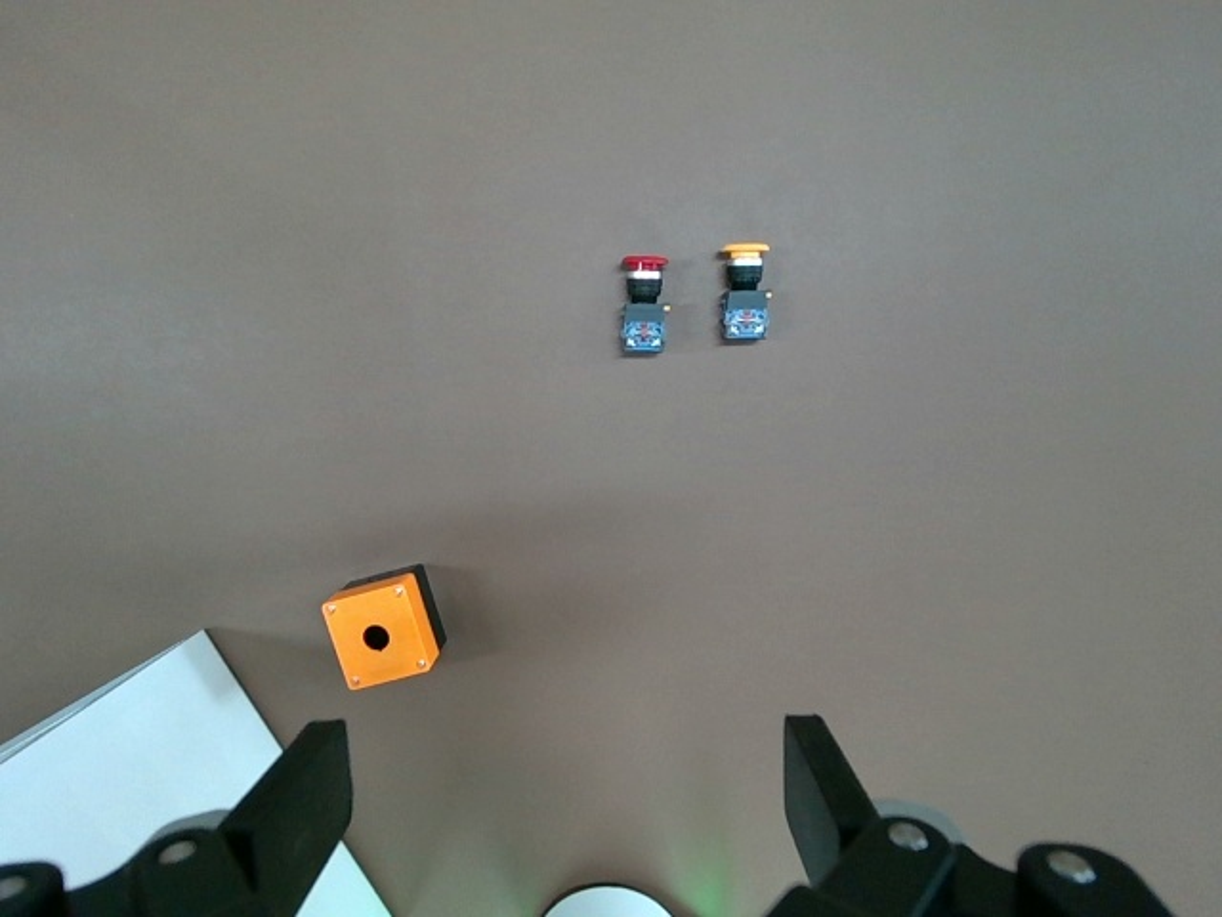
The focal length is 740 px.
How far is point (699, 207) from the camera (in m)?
0.618
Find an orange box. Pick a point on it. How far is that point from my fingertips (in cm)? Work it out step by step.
Where the fingertips would meet: pixel (566, 730), depth: about 16.4 cm
Orange box: pixel (384, 621), depth: about 60.2 cm
Ahead = object depth - fingertip depth = 60.2 - 16.4 = 43.8 cm
Right of the fingertips: about -17.7 cm
Down from the fingertips: about 7.1 cm
Total distance = sqrt(ahead^2 + right^2 + down^2) = sqrt(43.8^2 + (-17.7)^2 + 7.1^2) = 47.8 cm
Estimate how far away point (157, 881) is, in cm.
9.8
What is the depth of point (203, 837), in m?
0.106
